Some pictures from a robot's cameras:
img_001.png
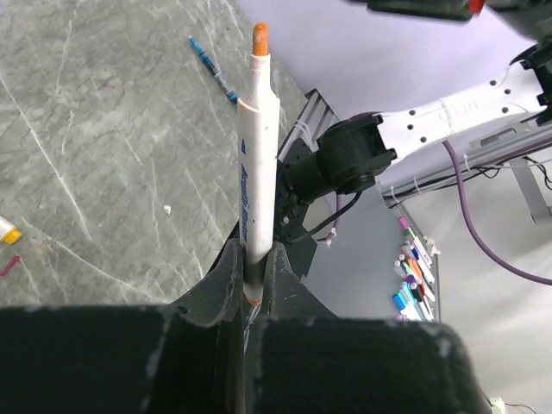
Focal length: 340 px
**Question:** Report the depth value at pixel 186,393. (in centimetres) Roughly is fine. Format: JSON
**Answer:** {"estimate_cm": 5}

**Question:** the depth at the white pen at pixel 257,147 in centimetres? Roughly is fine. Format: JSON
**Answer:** {"estimate_cm": 10}

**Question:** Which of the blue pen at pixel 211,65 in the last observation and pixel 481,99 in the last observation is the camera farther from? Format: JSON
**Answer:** {"estimate": "blue pen at pixel 211,65 in the last observation"}

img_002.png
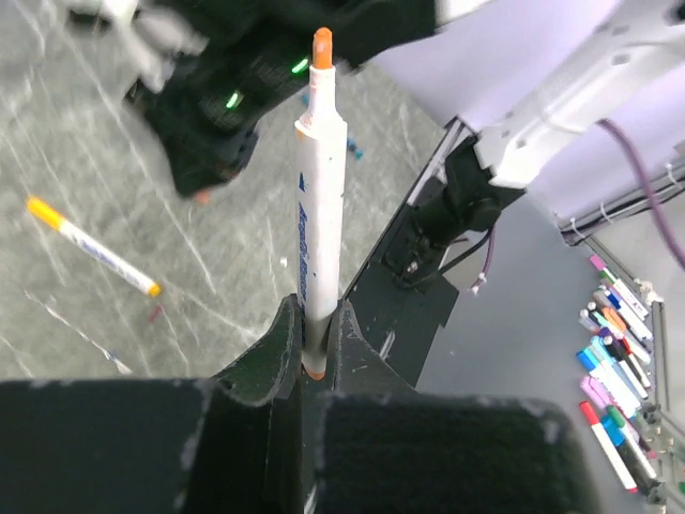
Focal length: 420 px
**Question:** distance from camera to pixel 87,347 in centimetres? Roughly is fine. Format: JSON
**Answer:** {"estimate_cm": 32}

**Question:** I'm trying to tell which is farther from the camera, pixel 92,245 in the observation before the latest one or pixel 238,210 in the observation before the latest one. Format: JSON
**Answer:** {"estimate": "pixel 238,210 in the observation before the latest one"}

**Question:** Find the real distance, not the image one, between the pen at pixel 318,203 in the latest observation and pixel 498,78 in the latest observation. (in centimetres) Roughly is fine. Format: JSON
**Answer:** {"estimate_cm": 70}

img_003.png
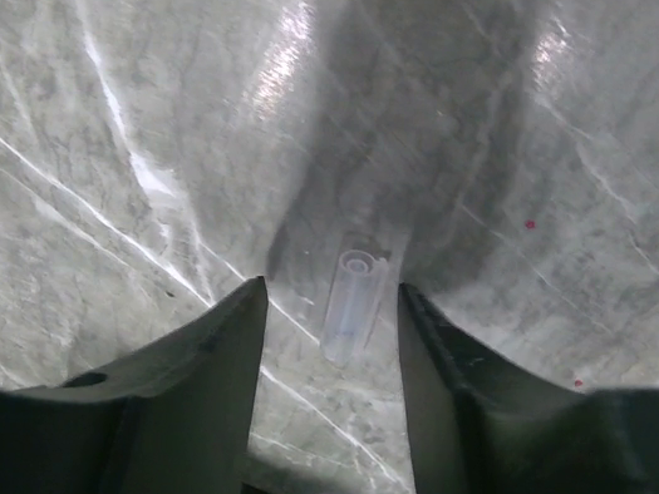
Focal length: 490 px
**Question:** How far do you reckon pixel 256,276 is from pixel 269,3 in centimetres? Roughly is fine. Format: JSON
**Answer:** {"estimate_cm": 8}

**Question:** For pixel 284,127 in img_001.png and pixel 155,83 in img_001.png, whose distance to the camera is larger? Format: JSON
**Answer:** {"estimate": "pixel 284,127 in img_001.png"}

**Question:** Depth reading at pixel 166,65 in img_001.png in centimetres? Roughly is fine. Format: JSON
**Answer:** {"estimate_cm": 41}

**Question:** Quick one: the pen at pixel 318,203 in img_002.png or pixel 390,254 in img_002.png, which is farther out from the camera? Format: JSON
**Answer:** {"estimate": "pixel 390,254 in img_002.png"}

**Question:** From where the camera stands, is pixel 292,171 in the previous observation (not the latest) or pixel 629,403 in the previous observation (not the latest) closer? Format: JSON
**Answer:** {"estimate": "pixel 292,171 in the previous observation (not the latest)"}

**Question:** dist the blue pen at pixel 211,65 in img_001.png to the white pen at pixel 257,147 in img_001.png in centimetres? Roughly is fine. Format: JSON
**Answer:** {"estimate_cm": 41}

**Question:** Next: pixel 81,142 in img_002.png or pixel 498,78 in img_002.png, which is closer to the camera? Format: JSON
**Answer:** {"estimate": "pixel 81,142 in img_002.png"}

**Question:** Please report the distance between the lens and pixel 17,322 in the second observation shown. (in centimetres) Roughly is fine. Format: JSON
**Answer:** {"estimate_cm": 30}

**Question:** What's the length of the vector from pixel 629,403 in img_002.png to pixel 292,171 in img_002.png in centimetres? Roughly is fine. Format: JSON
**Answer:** {"estimate_cm": 60}

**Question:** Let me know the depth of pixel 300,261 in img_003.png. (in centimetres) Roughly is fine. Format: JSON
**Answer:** {"estimate_cm": 15}

